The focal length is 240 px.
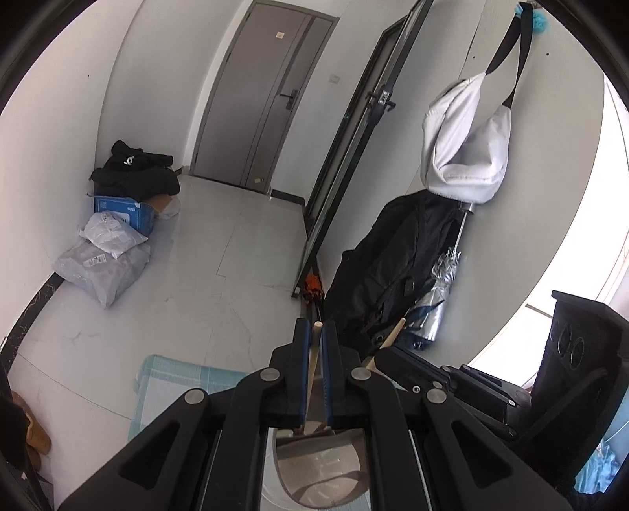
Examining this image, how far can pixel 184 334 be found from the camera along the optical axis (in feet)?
2.57

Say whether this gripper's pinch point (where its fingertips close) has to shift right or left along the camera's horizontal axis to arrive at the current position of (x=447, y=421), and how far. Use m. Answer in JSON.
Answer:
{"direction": "right", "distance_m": 0.039}

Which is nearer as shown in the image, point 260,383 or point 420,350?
point 260,383

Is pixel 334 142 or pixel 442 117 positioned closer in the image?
pixel 442 117

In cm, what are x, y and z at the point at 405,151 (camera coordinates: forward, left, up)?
(74.3, -32.3, 41.2)

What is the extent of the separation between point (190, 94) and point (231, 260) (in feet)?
4.97

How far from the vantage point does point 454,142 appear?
350 millimetres

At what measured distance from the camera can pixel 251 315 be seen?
1.00 metres

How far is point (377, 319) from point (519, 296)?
29.8 centimetres

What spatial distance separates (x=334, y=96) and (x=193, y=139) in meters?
1.40

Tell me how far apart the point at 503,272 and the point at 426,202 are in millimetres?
219

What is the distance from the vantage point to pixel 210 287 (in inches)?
40.89

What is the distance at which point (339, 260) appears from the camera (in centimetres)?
111.9

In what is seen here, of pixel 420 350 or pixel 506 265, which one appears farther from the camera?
pixel 420 350

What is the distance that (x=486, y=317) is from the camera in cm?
36.0

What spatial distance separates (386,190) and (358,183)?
264mm

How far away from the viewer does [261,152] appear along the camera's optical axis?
2.10 meters

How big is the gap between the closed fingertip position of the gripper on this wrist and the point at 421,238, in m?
0.37

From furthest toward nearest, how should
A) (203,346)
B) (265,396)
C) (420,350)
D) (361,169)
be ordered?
(361,169)
(203,346)
(420,350)
(265,396)

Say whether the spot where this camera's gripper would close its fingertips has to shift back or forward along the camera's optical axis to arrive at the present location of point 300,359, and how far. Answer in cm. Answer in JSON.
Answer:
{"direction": "back", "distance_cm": 4.6}

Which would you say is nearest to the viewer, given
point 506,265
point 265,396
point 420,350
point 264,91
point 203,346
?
point 265,396

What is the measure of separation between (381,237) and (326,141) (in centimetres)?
187.6

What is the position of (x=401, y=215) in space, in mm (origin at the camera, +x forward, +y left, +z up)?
(521, -200, 120)

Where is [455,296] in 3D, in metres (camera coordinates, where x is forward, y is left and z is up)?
(0.449, -0.301, -0.059)

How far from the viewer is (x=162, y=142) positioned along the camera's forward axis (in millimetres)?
1373

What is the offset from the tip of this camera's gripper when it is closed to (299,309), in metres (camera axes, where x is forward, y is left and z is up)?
(1.015, 0.068, -0.164)

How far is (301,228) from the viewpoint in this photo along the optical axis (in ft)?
6.39
